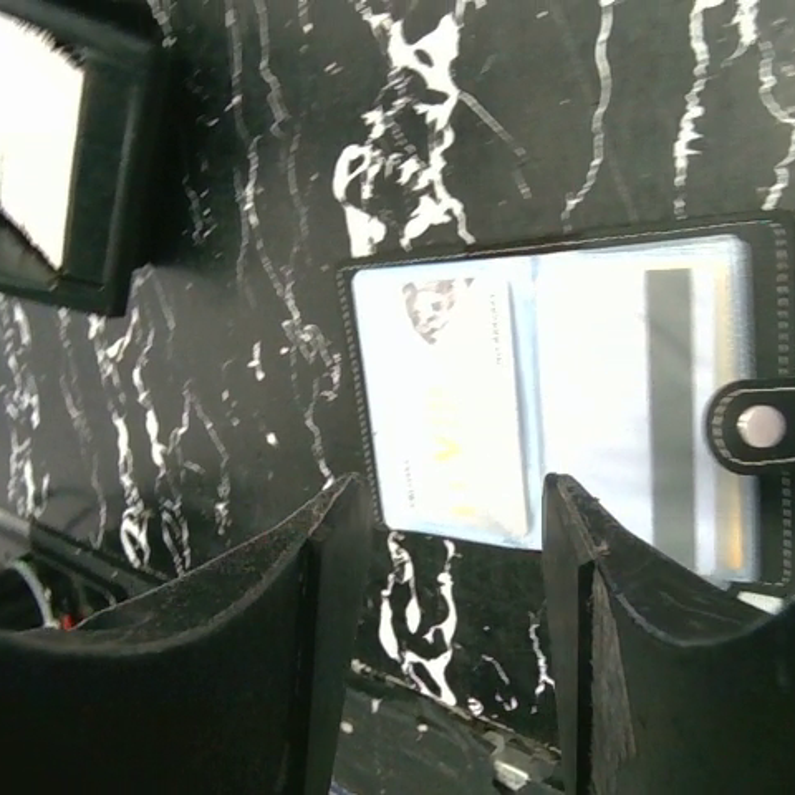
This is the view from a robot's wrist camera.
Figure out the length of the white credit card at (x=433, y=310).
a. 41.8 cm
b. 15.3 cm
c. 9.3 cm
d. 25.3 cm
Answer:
c
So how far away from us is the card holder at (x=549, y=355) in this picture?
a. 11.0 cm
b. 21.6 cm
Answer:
b
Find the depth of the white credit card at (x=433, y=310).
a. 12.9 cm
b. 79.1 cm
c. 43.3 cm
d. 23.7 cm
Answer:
d
